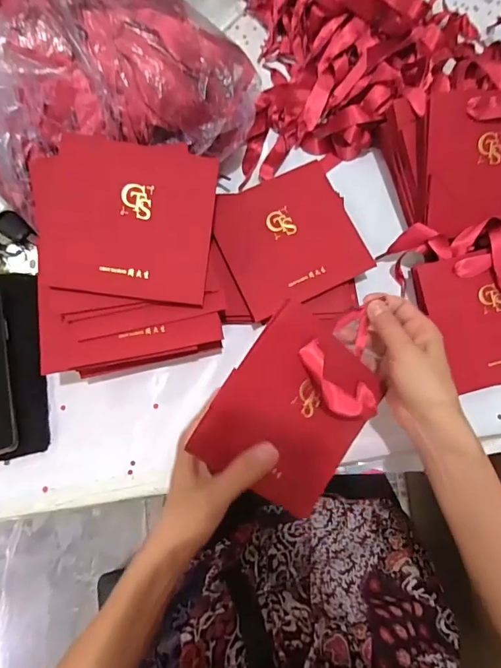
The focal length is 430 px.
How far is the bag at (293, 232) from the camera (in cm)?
45.9
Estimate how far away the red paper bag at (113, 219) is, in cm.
39.2
